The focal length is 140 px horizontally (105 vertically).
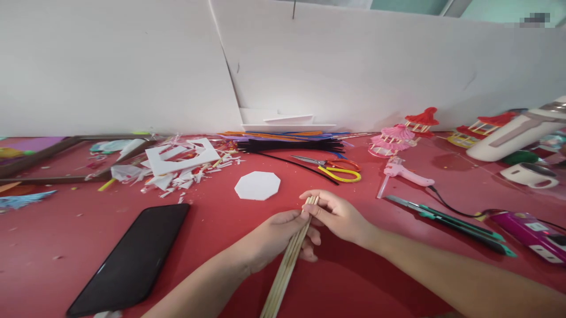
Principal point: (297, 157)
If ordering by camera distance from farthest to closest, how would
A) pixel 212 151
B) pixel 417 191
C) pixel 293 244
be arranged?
pixel 212 151
pixel 417 191
pixel 293 244

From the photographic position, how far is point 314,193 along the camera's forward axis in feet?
0.827

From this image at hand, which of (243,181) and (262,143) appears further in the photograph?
(262,143)

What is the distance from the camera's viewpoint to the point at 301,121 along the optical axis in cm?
42.1

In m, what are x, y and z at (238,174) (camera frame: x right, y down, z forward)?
(-0.148, 0.057, 0.351)

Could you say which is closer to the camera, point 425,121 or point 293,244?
point 293,244

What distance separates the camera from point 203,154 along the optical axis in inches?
15.35

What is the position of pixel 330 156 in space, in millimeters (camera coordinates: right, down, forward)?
(101, -4, 430)

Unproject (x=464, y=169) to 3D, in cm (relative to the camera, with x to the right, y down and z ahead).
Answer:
(50.7, 4.9, 42.7)

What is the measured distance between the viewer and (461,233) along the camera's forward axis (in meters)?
0.257

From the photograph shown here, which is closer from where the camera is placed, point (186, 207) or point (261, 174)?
point (186, 207)

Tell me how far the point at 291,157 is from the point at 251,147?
0.440 feet

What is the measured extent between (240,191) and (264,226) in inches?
5.67

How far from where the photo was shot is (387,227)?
0.266 m

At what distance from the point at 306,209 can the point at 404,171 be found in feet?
1.017

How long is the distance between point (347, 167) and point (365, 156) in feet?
0.352

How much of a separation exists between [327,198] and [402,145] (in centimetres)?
33.3

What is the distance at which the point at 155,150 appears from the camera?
373 mm

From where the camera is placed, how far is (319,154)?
43.8cm

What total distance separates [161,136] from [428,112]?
880mm

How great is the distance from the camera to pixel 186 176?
334 mm

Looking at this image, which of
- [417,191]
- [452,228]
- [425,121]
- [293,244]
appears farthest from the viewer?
[425,121]

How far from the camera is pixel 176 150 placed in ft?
1.290
